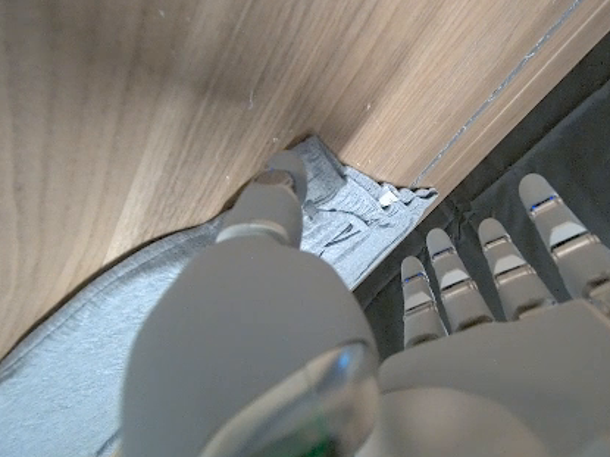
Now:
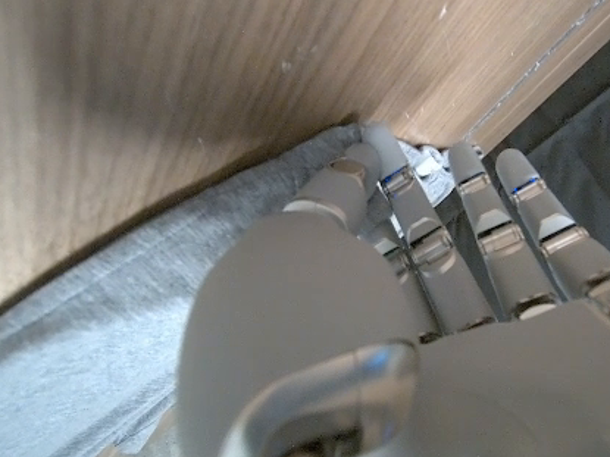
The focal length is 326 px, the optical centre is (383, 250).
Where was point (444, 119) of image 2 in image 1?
[391, 166]
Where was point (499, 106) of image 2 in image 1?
[440, 157]
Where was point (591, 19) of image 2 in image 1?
[502, 96]
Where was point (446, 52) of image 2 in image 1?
[377, 126]
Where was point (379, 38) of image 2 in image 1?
[328, 123]
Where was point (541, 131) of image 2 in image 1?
[489, 176]
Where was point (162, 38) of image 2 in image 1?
[218, 133]
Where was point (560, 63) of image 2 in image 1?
[490, 125]
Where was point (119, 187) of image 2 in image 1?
[184, 201]
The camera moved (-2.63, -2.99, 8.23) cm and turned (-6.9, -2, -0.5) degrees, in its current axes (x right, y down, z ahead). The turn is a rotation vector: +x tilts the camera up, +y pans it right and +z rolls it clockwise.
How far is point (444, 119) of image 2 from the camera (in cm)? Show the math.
In image 1: (391, 166)
Lens distortion: small, but non-square pixels can throw off triangulation
Depth by eye ~ 24.9 cm
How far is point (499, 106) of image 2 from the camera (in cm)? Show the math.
In image 1: (440, 157)
Lens distortion: small, but non-square pixels can throw off triangulation
Depth by eye ~ 33.7 cm
